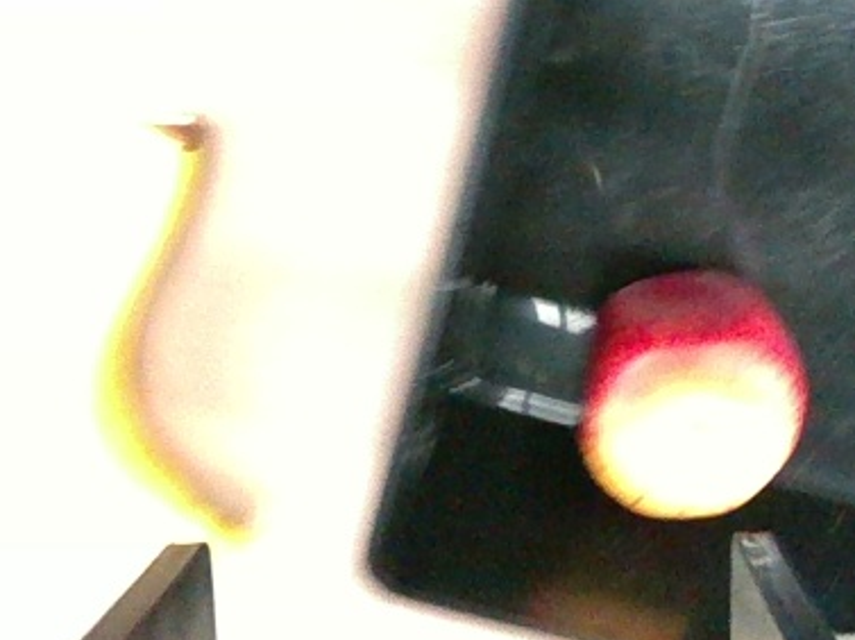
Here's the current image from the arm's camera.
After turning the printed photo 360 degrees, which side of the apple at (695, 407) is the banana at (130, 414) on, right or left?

left

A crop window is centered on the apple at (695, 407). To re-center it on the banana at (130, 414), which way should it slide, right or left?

left

